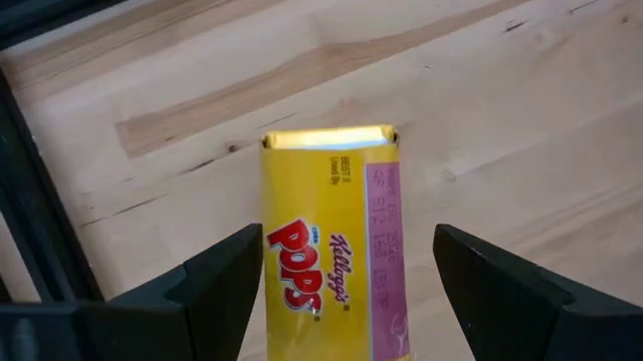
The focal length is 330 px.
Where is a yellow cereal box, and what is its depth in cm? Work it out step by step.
Location: (336, 299)
Opposite edges: (265, 248), (402, 242)
Size in the image = √((402 − 265)² + (248 − 242)²) = 137 px
Real size ≈ 3.8 cm
Distance = focal length × real size / size in the image = 330 × 3.8 / 137 = 9.2 cm
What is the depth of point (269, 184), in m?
0.090
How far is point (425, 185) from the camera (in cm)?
21.3
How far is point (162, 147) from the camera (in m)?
0.209
